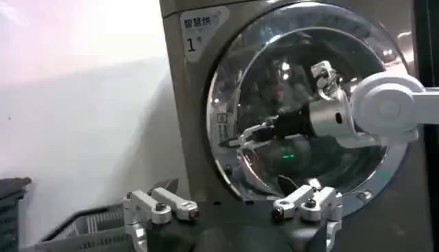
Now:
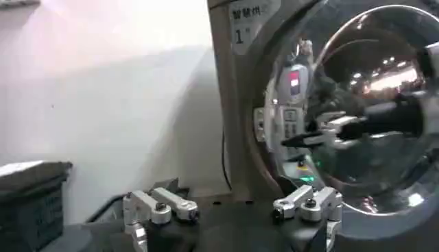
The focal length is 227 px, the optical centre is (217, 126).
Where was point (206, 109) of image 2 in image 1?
[174, 118]
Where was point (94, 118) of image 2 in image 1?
[56, 129]
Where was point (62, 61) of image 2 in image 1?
[20, 71]
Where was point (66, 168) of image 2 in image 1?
[24, 185]
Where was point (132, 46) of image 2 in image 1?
[97, 55]
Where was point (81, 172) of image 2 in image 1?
[42, 188]
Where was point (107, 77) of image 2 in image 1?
[71, 86]
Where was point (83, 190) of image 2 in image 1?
[43, 207]
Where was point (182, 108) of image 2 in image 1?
[150, 118]
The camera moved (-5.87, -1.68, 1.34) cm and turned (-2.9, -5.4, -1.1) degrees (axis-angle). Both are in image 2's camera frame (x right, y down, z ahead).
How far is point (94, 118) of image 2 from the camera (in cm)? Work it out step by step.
In image 1: (56, 129)
Lens distortion: small
With the camera's turn undone = (56, 129) rotated by (2.9, 5.4, 1.1) degrees = (86, 115)
Parallax in x = 86 - 94 = -8 px, too small to triangulate
Estimated depth ≈ 144.7 cm
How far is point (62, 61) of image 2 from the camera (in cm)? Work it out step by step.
In image 1: (20, 71)
Lens distortion: small
With the camera's turn undone = (20, 71) rotated by (2.9, 5.4, 1.1) degrees = (54, 60)
Parallax in x = 54 - 62 = -8 px, too small to triangulate
Estimated depth ≈ 140.5 cm
